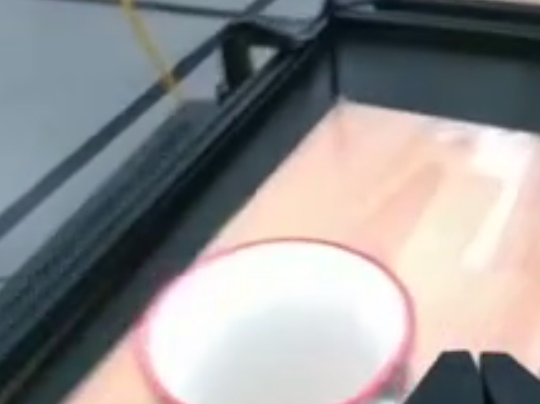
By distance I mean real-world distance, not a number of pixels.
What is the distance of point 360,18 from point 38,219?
4.590 feet

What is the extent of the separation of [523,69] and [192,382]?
1.623 ft

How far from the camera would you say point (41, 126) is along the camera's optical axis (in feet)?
7.558

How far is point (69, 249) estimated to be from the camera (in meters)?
0.515

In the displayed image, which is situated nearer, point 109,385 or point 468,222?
point 109,385

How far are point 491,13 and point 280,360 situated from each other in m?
0.545

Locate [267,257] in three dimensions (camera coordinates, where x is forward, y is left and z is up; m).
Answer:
(0.275, 0.000, -0.019)

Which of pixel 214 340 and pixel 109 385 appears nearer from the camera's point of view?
pixel 214 340

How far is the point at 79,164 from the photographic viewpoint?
2136mm

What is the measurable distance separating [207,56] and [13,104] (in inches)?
21.97

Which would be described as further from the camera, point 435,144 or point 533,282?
point 435,144

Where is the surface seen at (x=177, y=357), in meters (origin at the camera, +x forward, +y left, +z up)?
(0.249, 0.027, -0.047)

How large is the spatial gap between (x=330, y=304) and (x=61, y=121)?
2146 millimetres

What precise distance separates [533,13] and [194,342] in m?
0.558

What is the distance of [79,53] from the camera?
8.678 ft

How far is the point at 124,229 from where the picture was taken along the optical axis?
1.714 ft

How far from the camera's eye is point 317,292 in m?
0.267

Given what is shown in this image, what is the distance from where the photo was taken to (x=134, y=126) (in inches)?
88.72

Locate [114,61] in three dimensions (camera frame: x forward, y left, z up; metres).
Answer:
(2.576, 0.452, 0.417)

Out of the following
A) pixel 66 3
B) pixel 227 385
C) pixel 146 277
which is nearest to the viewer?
pixel 227 385

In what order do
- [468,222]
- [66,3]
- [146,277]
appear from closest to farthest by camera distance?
[468,222] < [146,277] < [66,3]

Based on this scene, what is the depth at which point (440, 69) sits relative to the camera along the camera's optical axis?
66.6 cm

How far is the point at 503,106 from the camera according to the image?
1.995 feet
